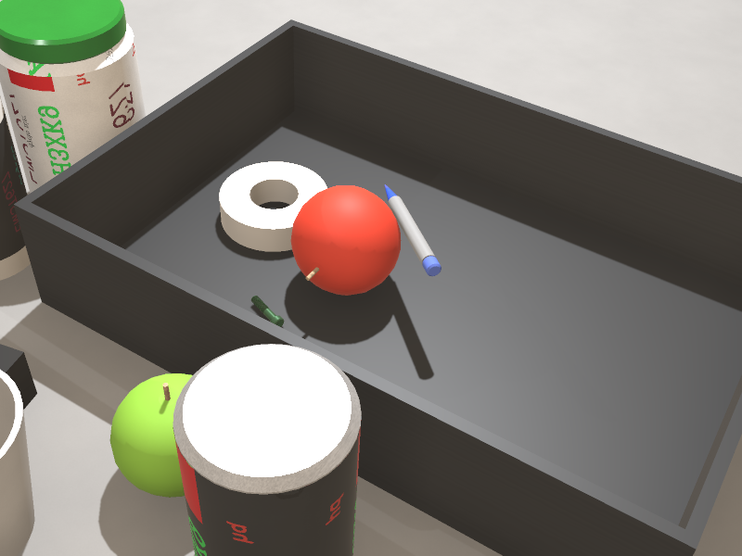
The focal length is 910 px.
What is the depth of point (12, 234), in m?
0.55
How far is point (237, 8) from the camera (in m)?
0.83
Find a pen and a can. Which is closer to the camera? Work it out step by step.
Pen: at (413, 233), depth ≈ 51.8 cm
Can: at (269, 454), depth ≈ 34.1 cm
Depths: 34.1 < 51.8
Closer to the camera: can
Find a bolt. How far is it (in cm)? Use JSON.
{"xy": [267, 311], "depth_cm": 53.6}
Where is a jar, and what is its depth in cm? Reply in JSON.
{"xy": [67, 80], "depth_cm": 51.3}
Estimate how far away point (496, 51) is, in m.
0.79
